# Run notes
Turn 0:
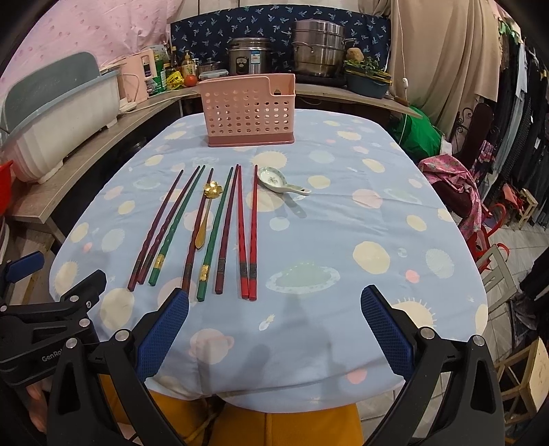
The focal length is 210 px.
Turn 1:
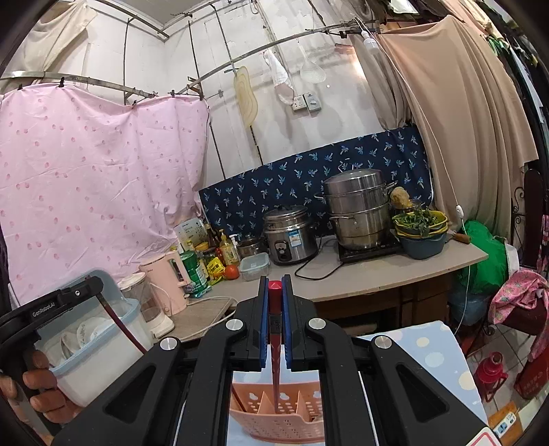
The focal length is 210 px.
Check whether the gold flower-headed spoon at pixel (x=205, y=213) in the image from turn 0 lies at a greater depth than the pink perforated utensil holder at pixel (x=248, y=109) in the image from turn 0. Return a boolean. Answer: false
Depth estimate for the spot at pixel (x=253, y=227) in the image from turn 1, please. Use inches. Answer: I'd estimate 54.4in.
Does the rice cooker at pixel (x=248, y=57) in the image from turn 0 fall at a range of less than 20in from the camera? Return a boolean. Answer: false
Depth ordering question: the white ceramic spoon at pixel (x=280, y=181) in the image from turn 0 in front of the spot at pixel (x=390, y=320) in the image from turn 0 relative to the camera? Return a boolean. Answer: false
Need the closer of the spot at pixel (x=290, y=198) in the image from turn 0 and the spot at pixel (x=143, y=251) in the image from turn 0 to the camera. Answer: I'd say the spot at pixel (x=143, y=251) in the image from turn 0.
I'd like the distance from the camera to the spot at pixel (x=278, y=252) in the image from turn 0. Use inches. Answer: Estimated at 9.3in.
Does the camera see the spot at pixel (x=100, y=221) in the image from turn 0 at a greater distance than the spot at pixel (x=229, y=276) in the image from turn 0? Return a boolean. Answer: true
